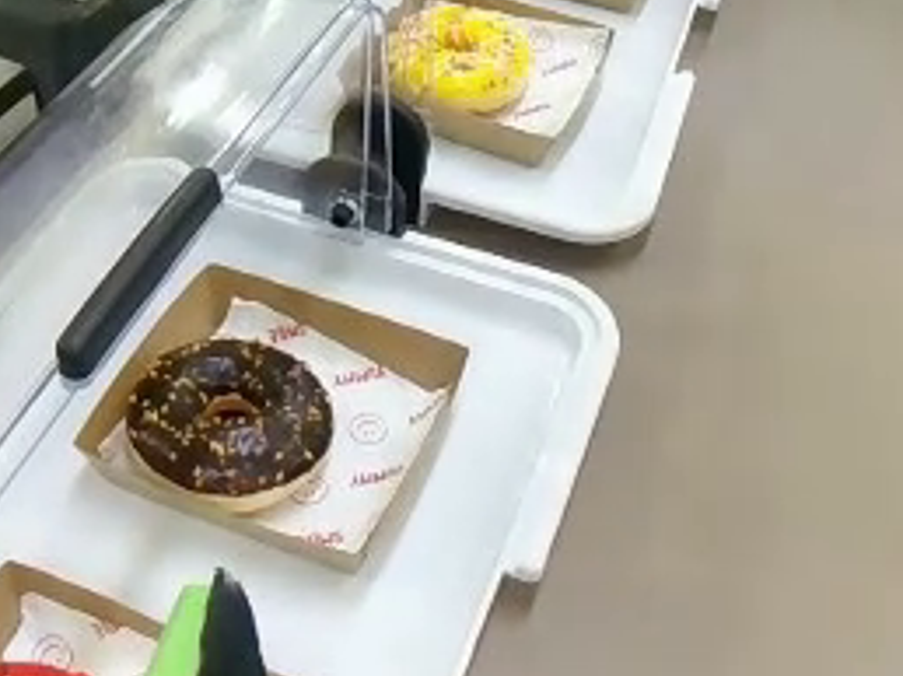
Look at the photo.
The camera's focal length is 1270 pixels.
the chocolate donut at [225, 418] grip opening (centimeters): 9.1
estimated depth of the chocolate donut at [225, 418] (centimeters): 55.0
